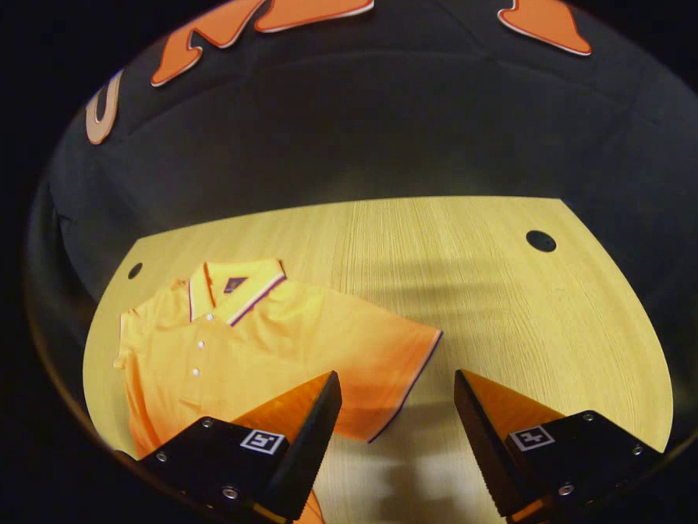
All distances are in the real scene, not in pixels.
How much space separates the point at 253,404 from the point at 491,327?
26.4 centimetres

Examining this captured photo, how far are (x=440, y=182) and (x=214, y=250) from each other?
420 millimetres

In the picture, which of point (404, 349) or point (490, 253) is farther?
point (490, 253)

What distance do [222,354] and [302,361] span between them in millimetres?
104

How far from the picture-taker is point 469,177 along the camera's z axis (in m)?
0.373

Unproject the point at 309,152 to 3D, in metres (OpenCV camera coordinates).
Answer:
(-0.068, -0.191, 0.354)

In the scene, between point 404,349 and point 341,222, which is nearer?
point 404,349

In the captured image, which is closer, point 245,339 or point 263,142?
point 245,339

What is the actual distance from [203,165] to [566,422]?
53.6 cm

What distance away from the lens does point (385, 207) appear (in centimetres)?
41.3

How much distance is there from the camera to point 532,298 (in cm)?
23.5

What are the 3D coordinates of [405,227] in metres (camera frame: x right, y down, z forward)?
(0.083, -0.059, 0.365)

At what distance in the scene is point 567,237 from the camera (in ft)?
0.953

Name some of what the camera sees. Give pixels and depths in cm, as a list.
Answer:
- pale wooden table (500, 295): 25.0 cm
- yellow-orange short-sleeved polo shirt (241, 350): 24.7 cm

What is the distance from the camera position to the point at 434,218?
37.2 centimetres

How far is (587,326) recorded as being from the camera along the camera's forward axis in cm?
18.5

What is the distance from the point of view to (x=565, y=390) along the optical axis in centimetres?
14.7

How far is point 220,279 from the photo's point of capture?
344 millimetres
